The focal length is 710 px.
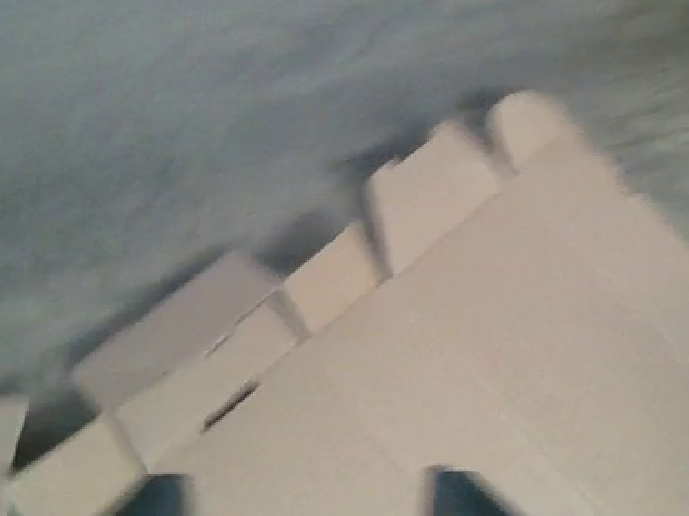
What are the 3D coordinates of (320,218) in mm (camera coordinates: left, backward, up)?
(12, -355, 19)

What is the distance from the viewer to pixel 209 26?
383mm

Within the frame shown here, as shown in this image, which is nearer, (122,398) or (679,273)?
(122,398)

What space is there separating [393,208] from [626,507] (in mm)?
175

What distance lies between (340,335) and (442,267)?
0.205 ft

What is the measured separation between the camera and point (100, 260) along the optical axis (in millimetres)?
330

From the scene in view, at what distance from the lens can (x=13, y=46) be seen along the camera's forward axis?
1.182 ft

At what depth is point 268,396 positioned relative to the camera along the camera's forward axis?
12.66 inches

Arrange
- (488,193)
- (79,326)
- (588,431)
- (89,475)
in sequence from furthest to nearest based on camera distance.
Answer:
(488,193) → (588,431) → (79,326) → (89,475)

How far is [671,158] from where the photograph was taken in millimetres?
401

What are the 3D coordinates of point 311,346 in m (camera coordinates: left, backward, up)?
(0.016, -0.333, -0.041)

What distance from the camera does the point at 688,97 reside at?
418mm

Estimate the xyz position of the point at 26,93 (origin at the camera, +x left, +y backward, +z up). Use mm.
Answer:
(162, -353, 84)

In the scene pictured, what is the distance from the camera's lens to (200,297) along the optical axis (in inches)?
13.07

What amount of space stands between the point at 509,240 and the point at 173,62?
0.198 meters

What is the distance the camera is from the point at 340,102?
38.0cm

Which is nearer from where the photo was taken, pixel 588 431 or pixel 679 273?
pixel 588 431

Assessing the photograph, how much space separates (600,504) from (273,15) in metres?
0.298

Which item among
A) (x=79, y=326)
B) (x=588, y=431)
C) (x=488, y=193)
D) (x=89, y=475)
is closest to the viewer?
(x=89, y=475)

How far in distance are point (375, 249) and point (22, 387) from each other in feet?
0.575

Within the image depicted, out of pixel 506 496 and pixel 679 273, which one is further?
pixel 679 273

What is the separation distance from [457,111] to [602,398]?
0.542 ft

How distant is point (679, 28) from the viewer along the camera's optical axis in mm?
435
